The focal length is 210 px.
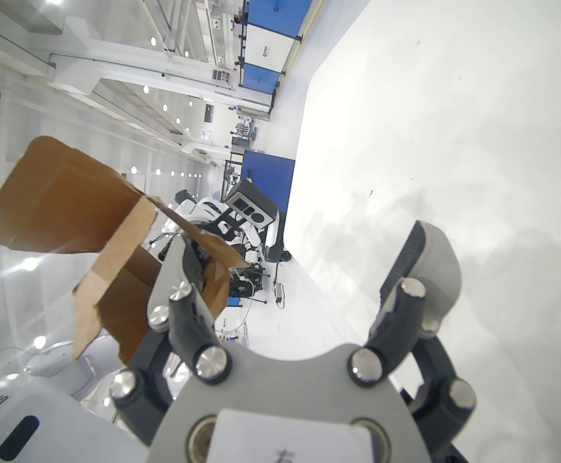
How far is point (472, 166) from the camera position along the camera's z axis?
194 millimetres

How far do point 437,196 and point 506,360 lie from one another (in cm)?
15.1

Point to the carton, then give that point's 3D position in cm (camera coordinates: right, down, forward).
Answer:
[110,263], at (-10.8, 2.4, 12.3)

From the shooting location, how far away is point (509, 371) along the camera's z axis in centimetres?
14.2

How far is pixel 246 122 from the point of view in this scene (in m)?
6.01

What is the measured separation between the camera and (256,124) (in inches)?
242.21

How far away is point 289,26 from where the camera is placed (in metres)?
3.75

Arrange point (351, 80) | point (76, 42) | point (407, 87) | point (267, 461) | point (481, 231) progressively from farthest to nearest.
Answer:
point (76, 42), point (351, 80), point (407, 87), point (481, 231), point (267, 461)

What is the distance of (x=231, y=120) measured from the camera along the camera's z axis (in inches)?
242.21

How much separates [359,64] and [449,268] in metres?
0.50

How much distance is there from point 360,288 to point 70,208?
33.7cm

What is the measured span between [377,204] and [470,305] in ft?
0.55

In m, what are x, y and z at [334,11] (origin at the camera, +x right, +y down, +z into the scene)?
(0.580, -2.709, 2.553)

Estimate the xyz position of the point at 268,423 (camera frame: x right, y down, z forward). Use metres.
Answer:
(-0.004, 0.044, 0.045)

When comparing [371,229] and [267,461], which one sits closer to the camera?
[267,461]

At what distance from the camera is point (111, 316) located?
14.3cm

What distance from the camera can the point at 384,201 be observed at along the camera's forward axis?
299mm

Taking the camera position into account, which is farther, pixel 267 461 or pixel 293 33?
pixel 293 33
